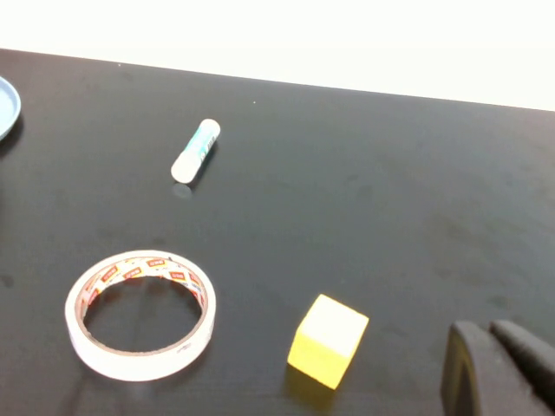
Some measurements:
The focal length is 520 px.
Question: Which of the white tape roll or the yellow block located at x=330, y=331 would a compact lightbox more easily hold for photographing?
Answer: The yellow block.

Question: Does the yellow block located at x=330, y=331 need a smaller clear spot on the shelf than the white tape roll before the robot sets it down?
Answer: Yes.

Question: If you listed the objects in the order a Hebrew reader scans a line, which comes first, the yellow block located at x=330, y=331 or the white tape roll?
Answer: The yellow block.

Question: To protect a centred gripper from the white tape roll, on which side should a bumper pad go, right or left?
Answer: Left.

